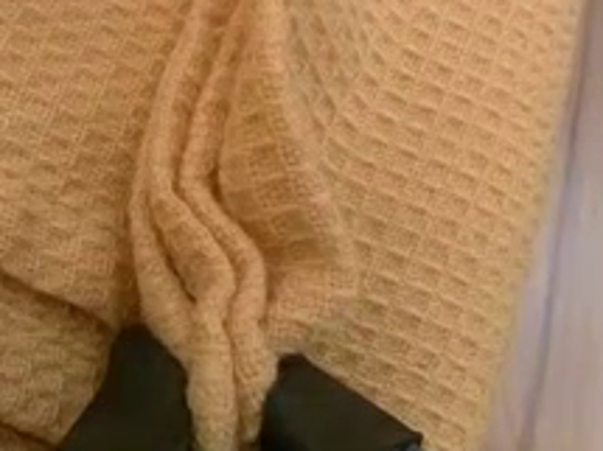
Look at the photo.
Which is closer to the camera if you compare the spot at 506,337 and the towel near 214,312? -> The towel near 214,312.
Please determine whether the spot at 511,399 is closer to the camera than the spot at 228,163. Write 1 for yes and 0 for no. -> 0
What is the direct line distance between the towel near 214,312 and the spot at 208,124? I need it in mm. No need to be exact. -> About 26mm.
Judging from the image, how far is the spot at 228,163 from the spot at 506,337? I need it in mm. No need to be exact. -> About 51mm.
